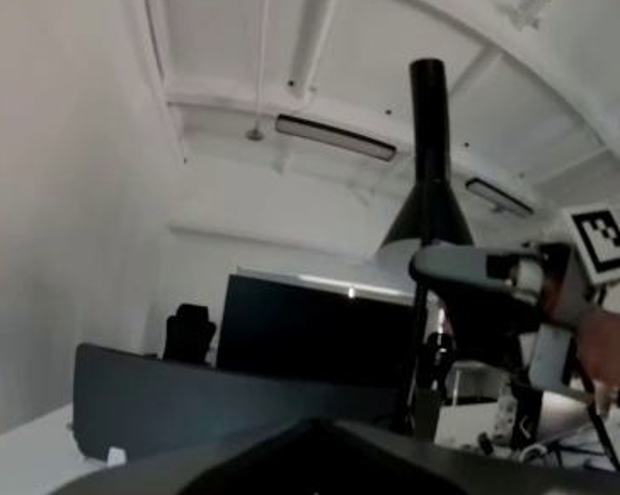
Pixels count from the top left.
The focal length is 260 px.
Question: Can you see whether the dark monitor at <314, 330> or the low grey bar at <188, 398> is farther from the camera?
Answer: the dark monitor

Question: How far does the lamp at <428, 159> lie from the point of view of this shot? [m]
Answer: about 0.291m

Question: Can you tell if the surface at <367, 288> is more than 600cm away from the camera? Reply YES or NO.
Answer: NO

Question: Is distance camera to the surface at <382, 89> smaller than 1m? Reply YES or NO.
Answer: NO

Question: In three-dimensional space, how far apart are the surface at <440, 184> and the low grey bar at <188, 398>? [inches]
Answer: about 21.4in

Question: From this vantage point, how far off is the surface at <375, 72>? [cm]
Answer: about 237.6cm

